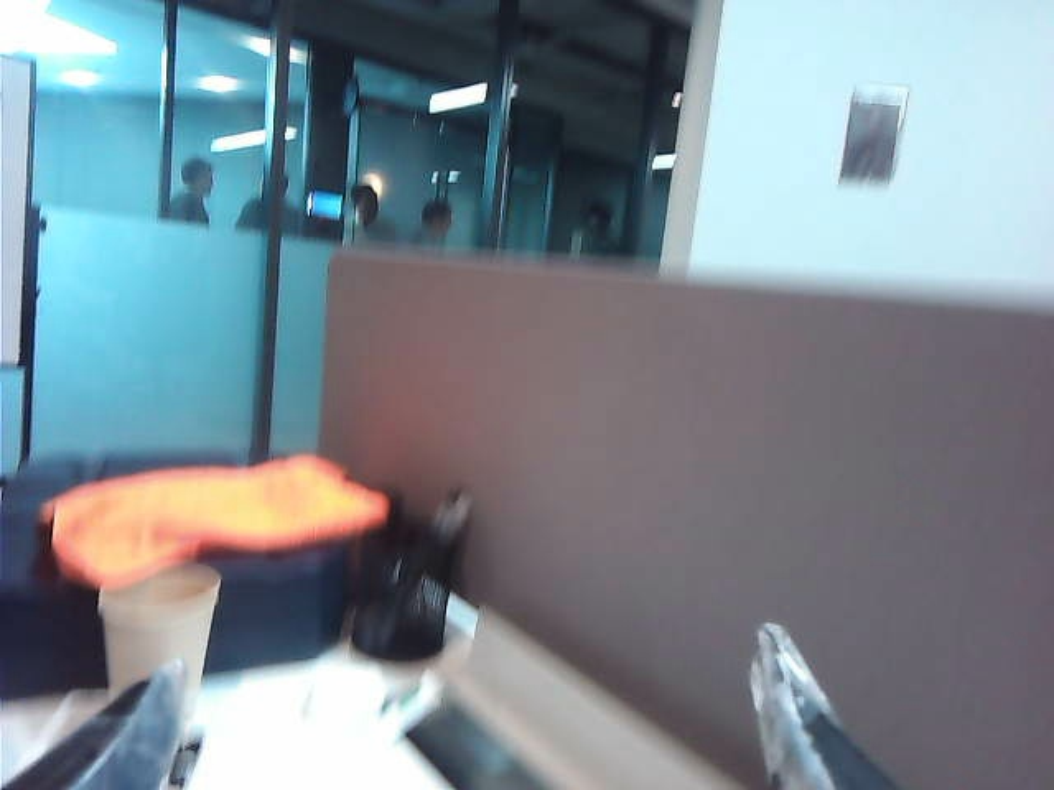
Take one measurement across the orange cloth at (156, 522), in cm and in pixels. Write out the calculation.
Physical size ~ 24.8 cm
Endpoints: (53, 545), (348, 481)
Size in pixels = sqrt((348 - 53)**2 + (545 - 481)**2) = 302 px
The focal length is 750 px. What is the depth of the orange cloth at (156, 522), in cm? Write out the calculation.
Distance from the camera = focal length * physical size / size in pixels = 750 * 24.8 / 302 = 61.6 cm
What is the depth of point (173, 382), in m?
2.527
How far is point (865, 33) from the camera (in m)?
1.727
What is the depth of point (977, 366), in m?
0.360
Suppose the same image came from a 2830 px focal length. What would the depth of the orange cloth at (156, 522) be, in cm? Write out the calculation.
Distance from the camera = focal length * physical size / size in pixels = 2830 * 24.8 / 302 = 232.4 cm
